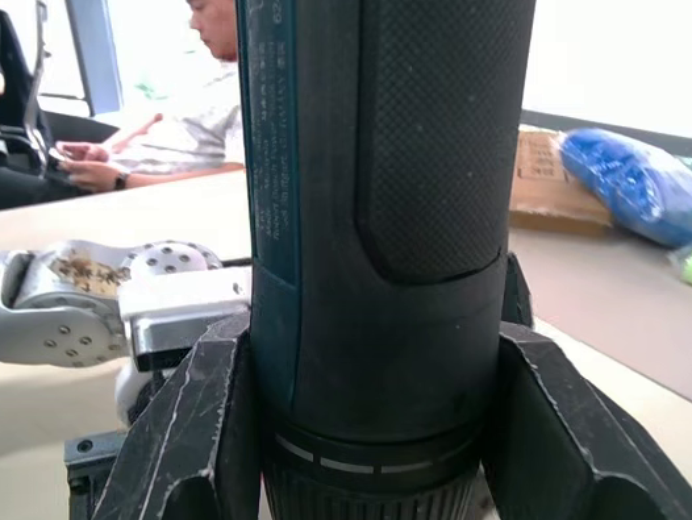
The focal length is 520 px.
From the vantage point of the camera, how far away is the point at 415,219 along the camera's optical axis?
0.061 metres

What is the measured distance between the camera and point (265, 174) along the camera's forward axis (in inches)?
2.58

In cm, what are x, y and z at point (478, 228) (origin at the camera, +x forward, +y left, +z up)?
(6.5, -1.6, 0.4)

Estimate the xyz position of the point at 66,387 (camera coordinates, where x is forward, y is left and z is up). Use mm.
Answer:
(310, 172, -79)

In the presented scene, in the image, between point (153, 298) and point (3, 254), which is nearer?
point (153, 298)

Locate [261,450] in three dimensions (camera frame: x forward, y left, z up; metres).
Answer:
(0.082, 0.014, -0.031)

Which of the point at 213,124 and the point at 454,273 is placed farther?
the point at 213,124

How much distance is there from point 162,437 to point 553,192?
576mm

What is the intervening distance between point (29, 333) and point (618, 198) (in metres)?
0.513

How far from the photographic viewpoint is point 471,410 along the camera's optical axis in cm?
7.5

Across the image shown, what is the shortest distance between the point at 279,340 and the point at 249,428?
15 millimetres

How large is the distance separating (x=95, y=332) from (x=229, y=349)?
0.704 ft

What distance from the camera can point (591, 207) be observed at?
21.56 inches

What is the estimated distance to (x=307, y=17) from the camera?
56 mm

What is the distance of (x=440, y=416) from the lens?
0.235 feet

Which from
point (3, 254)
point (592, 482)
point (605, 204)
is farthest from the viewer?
point (605, 204)

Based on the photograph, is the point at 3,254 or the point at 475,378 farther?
the point at 3,254

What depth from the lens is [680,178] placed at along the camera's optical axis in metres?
0.506

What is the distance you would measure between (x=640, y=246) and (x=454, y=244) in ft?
1.820

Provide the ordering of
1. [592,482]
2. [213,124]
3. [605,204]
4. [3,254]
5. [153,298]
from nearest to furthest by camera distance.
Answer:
[592,482] < [153,298] < [3,254] < [605,204] < [213,124]

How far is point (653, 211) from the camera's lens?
0.483 meters

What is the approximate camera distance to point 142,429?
0.062 meters

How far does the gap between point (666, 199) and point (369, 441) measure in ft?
1.688
